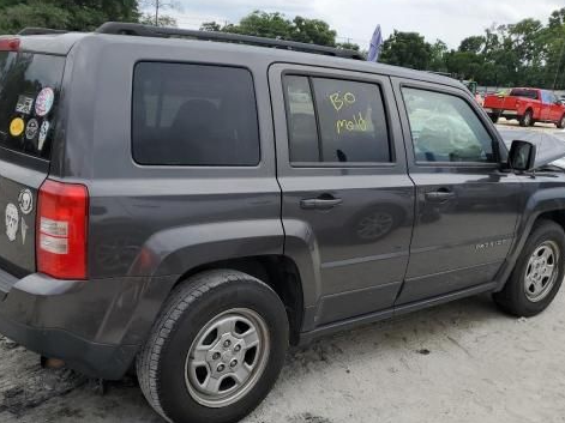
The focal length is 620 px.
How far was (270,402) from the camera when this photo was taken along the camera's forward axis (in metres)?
3.38

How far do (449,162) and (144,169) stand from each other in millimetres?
2205

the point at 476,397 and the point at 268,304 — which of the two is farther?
the point at 476,397

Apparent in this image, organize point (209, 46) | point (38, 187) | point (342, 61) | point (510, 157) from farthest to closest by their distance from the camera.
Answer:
1. point (510, 157)
2. point (342, 61)
3. point (209, 46)
4. point (38, 187)

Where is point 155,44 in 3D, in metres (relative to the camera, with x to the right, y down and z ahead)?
(-0.57, -0.74, 2.76)

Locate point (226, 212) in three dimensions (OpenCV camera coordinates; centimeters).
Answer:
(-26, 1, 284)

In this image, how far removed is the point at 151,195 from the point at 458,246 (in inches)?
91.1

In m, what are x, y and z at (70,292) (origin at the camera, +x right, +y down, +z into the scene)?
(-0.87, 0.34, 2.49)

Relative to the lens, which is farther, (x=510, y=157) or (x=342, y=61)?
(x=510, y=157)

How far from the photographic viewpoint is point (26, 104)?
9.08 feet

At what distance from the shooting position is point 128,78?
8.64 feet

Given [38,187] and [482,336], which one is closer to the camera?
[38,187]

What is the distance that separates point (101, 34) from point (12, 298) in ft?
3.97

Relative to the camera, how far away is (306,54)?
3361 mm

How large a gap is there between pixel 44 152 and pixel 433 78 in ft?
8.52

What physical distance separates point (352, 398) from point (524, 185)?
2.14m

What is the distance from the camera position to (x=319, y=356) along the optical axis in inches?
157

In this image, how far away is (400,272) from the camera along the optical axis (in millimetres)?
3770

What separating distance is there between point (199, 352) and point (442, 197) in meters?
1.87

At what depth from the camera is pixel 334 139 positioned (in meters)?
3.40

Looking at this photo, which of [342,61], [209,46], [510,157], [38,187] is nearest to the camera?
[38,187]

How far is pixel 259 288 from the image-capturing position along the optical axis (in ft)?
9.85

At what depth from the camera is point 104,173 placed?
99.1 inches
